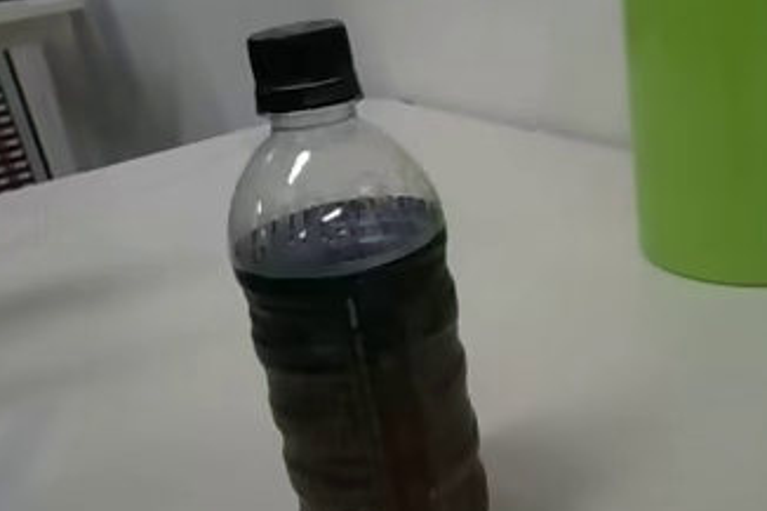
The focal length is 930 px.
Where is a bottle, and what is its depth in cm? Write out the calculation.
Position in the image: (363, 333)
Edge pixels: (251, 330), (453, 276)
Span in pixels = √((453 - 251)² + (330 - 276)²) = 209 px
Actual span ≈ 6.5 cm
Depth = focal length × actual span / span in pixels = 930 × 6.5 / 209 = 28.9 cm
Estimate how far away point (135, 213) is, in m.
0.772
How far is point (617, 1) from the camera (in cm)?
70.0
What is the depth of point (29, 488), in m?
0.409
